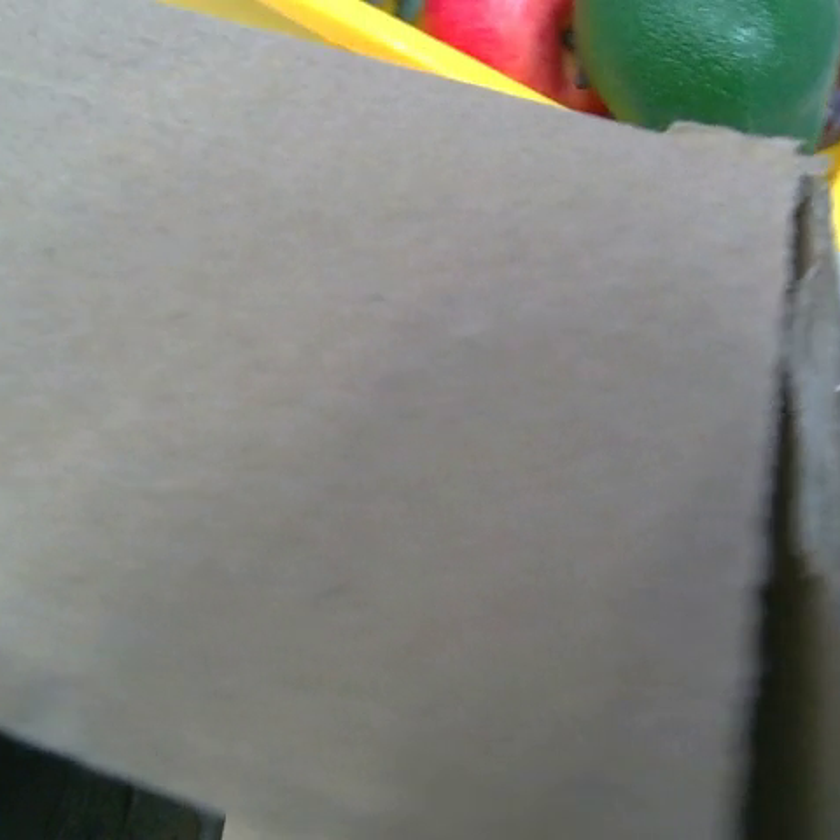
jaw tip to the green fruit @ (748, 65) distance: 14.5 cm
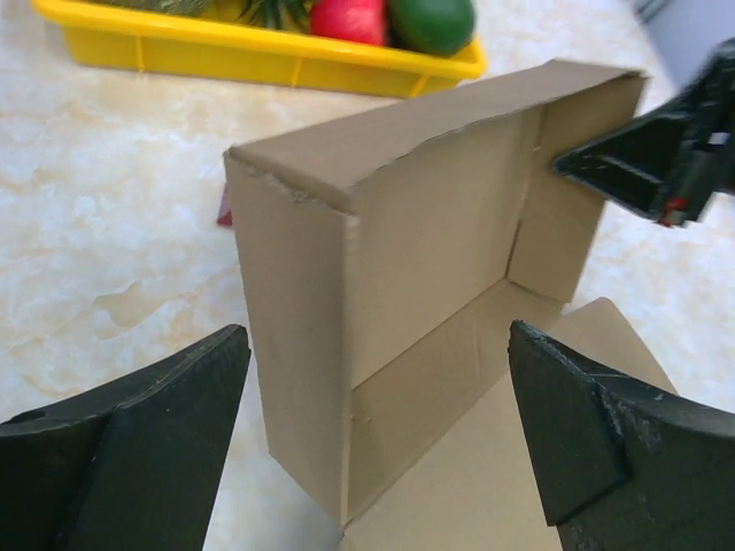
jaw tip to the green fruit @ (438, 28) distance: 33.6 cm
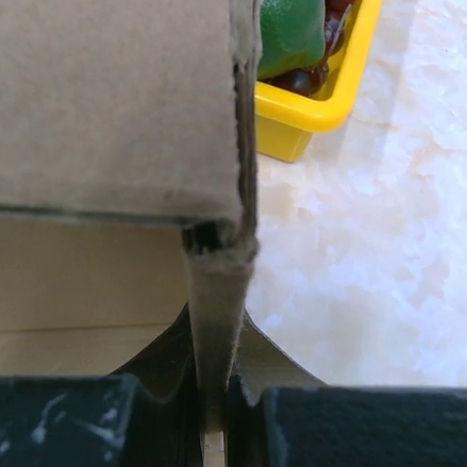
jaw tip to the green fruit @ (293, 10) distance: 12.9 cm
